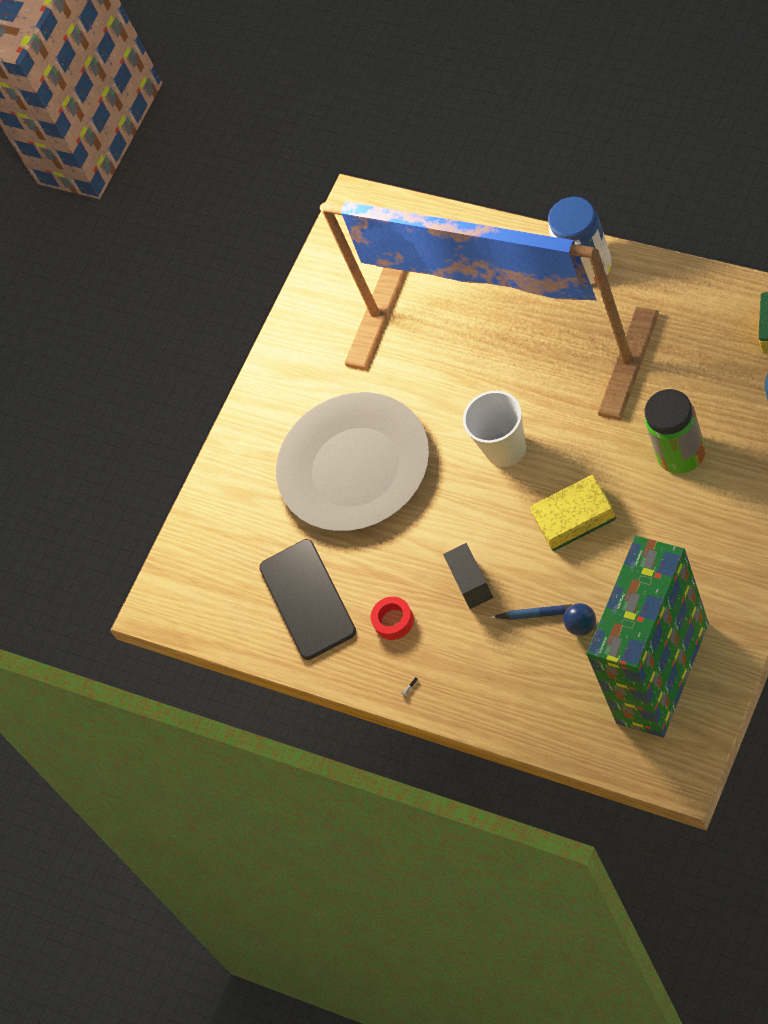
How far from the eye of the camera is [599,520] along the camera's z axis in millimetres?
3142

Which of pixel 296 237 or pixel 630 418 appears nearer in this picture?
pixel 630 418

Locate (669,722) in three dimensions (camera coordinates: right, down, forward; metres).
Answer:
(0.335, 0.247, 3.011)

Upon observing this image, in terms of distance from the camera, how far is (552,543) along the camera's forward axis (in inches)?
123.65

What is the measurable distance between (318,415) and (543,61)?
4.866 ft

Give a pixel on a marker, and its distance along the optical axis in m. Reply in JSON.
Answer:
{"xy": [533, 612], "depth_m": 3.113}

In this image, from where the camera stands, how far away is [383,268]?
3.407 metres

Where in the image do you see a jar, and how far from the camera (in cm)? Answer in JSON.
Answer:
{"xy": [674, 431], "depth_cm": 307.4}

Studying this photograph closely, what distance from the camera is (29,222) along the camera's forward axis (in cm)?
470.2

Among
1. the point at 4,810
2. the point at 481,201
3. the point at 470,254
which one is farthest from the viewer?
the point at 481,201

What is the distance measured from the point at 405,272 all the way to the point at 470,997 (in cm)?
95.6

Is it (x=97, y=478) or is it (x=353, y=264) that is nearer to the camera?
(x=353, y=264)

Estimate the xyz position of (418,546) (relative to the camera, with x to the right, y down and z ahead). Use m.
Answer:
(0.043, 0.043, 3.209)

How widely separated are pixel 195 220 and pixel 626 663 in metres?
1.993

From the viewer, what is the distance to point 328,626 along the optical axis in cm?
317.8

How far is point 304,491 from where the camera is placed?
10.750 feet

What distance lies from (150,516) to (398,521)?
1178mm

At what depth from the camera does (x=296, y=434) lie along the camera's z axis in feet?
10.860

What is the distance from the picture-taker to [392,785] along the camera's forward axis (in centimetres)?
263.5
